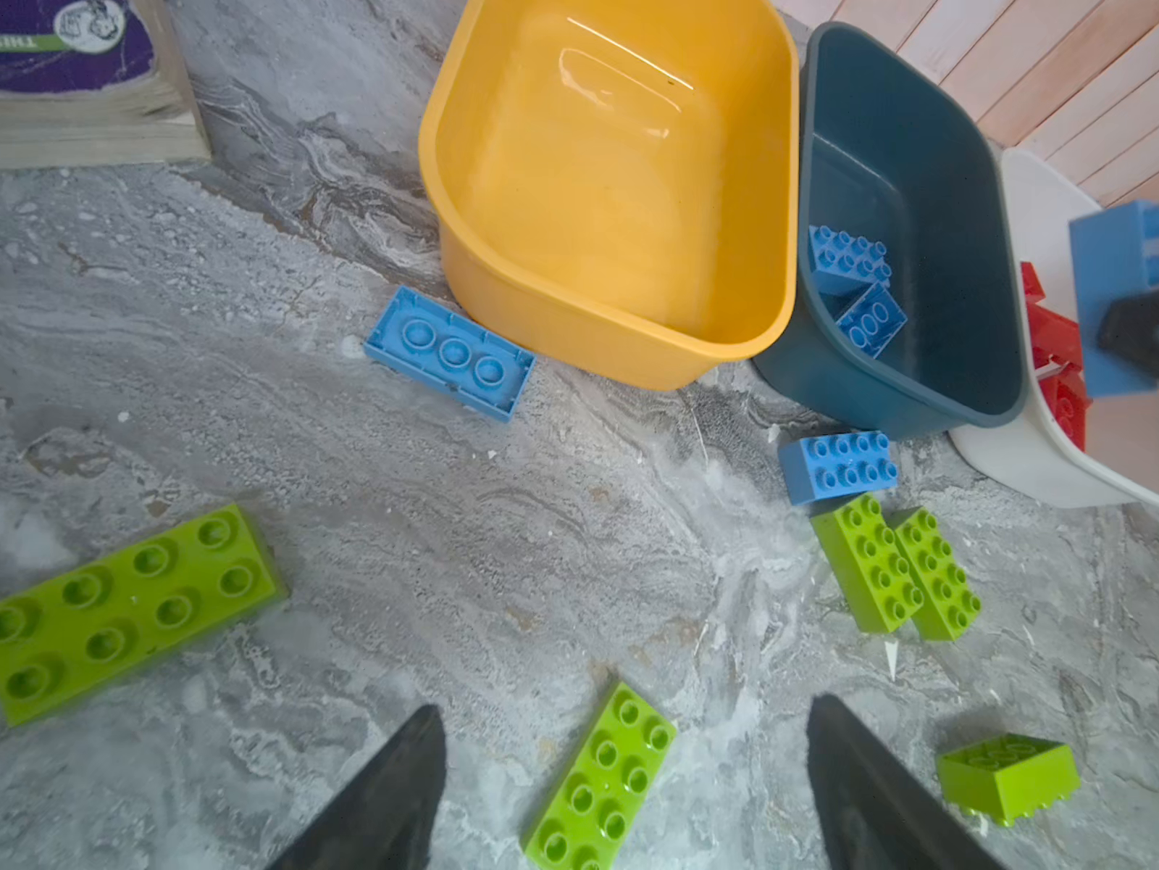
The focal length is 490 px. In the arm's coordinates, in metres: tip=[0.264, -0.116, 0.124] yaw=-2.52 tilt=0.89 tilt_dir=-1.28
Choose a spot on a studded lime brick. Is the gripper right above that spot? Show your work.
Studded lime brick: pixel (73, 632)
Where the gripper would land: (515, 687)
Error right in the picture ≈ -0.130 m
Error up in the picture ≈ 0.019 m
Picture right, in the arm's axes = (cos(yaw), sin(yaw)) = (cos(-2.52), sin(-2.52)) = (-0.813, -0.582)
Picture up, in the arm's axes = (-sin(yaw), cos(yaw)) = (0.582, -0.813)
Move = error right * picture right + error up * picture up = -0.130 * (-0.813, -0.582) + 0.019 * (0.582, -0.813) = (0.117, 0.060) m
Target = tip + move = (0.264, -0.116) + (0.117, 0.060) = (0.381, -0.056) m
Length of the move = sqrt(0.117^2 + 0.060^2) = 0.131 m
Lined up (within 0.02 m)? 0.131 >= 0.02, so no
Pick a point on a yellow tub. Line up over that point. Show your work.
Yellow tub: pixel (609, 158)
Where the gripper would land: (515, 687)
Error right in the picture ≈ 0.035 m
Error up in the picture ≈ 0.267 m
Picture right, in the arm's axes = (cos(yaw), sin(yaw)) = (cos(-2.52), sin(-2.52)) = (-0.813, -0.582)
Picture up, in the arm's axes = (-sin(yaw), cos(yaw)) = (0.582, -0.813)
Move = error right * picture right + error up * picture up = 0.035 * (-0.813, -0.582) + 0.267 * (0.582, -0.813) = (0.127, -0.237) m
Target = tip + move = (0.264, -0.116) + (0.127, -0.237) = (0.391, -0.353) m
Length of the move = sqrt(0.127^2 + (-0.237)^2) = 0.269 m
Lined up before the move (within 0.02 m)? 0.269 >= 0.02, so no
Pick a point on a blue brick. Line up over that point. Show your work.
Blue brick: pixel (426, 339)
Where the gripper would land: (515, 687)
Error right in the picture ≈ -0.050 m
Error up in the picture ≈ 0.132 m
Picture right, in the arm's axes = (cos(yaw), sin(yaw)) = (cos(-2.52), sin(-2.52)) = (-0.813, -0.582)
Picture up, in the arm's axes = (-sin(yaw), cos(yaw)) = (0.582, -0.813)
Move = error right * picture right + error up * picture up = -0.050 * (-0.813, -0.582) + 0.132 * (0.582, -0.813) = (0.117, -0.078) m
Target = tip + move = (0.264, -0.116) + (0.117, -0.078) = (0.381, -0.194) m
Length of the move = sqrt(0.117^2 + (-0.078)^2) = 0.141 m
Lined up before the move (within 0.02 m)? 0.141 >= 0.02, so no
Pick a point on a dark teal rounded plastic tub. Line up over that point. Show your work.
Dark teal rounded plastic tub: pixel (899, 170)
Where the gripper would land: (515, 687)
Error right in the picture ≈ 0.267 m
Error up in the picture ≈ 0.335 m
Picture right, in the arm's axes = (cos(yaw), sin(yaw)) = (cos(-2.52), sin(-2.52)) = (-0.813, -0.582)
Picture up, in the arm's axes = (-sin(yaw), cos(yaw)) = (0.582, -0.813)
Move = error right * picture right + error up * picture up = 0.267 * (-0.813, -0.582) + 0.335 * (0.582, -0.813) = (-0.022, -0.428) m
Target = tip + move = (0.264, -0.116) + (-0.022, -0.428) = (0.242, -0.544) m
Length of the move = sqrt((-0.022)^2 + (-0.428)^2) = 0.429 m
Lined up before the move (within 0.02 m)? 0.429 >= 0.02, so no
